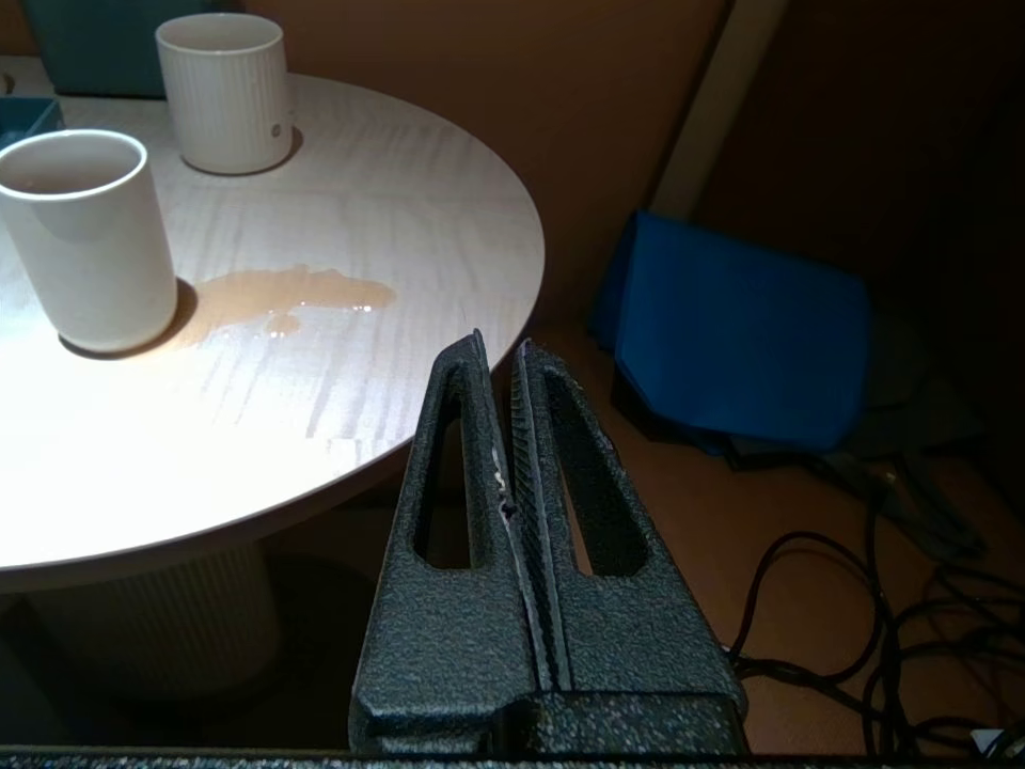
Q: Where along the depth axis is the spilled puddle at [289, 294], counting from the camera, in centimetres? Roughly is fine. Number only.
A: 43
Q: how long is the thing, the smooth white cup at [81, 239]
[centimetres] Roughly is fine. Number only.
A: 12
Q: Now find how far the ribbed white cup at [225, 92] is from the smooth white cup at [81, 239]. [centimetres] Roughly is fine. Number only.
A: 23
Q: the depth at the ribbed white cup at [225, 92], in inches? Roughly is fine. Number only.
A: 19
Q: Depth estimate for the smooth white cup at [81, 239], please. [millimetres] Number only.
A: 320
